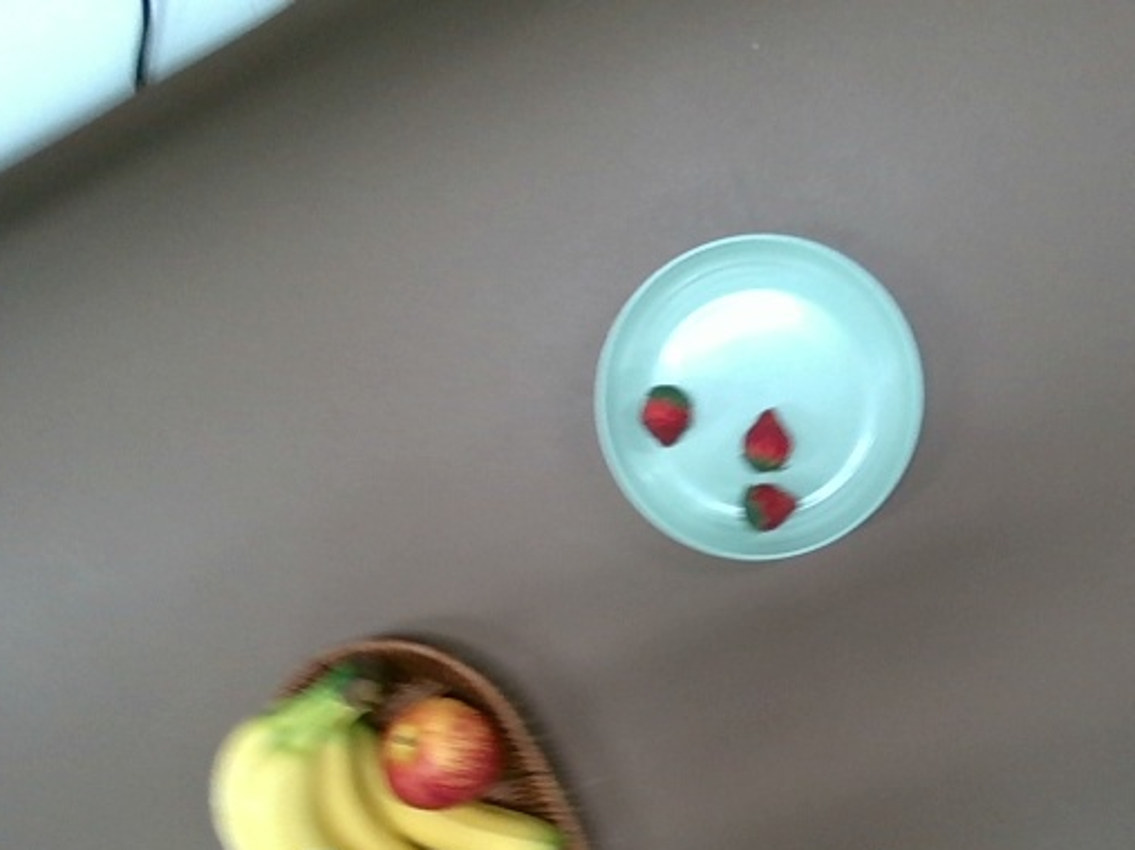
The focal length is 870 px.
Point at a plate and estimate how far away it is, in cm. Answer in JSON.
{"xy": [757, 323], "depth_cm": 54.1}
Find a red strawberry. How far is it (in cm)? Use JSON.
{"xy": [668, 408], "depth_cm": 53.4}
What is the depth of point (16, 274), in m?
0.601
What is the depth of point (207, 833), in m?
0.677
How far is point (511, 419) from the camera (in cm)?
57.8
